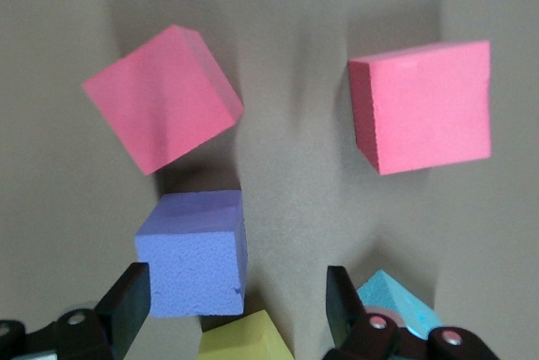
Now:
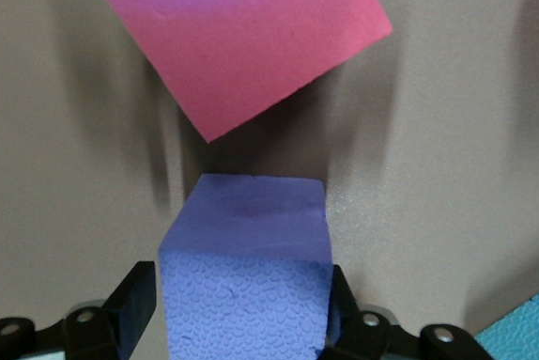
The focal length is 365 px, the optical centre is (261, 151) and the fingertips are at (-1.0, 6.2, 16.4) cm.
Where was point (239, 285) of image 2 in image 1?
[183, 252]
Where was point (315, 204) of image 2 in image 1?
[232, 204]
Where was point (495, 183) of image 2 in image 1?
[337, 202]
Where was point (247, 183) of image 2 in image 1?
[191, 196]
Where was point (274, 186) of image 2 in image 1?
[208, 196]
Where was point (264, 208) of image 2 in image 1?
[199, 208]
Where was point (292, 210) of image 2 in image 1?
[216, 208]
